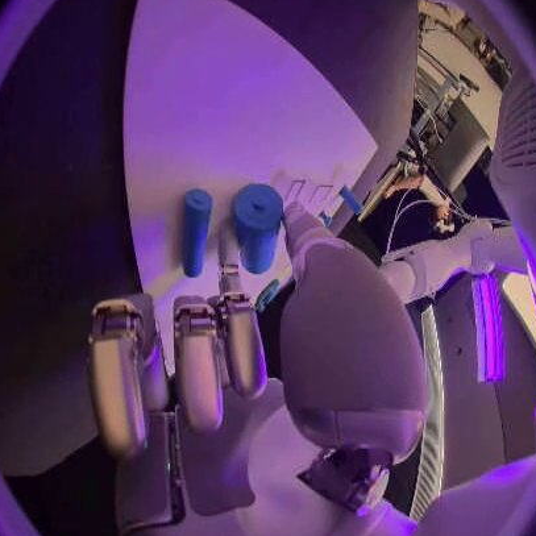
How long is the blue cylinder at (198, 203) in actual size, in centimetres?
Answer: ~4.6 centimetres
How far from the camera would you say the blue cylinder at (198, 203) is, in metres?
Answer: ~0.081 metres
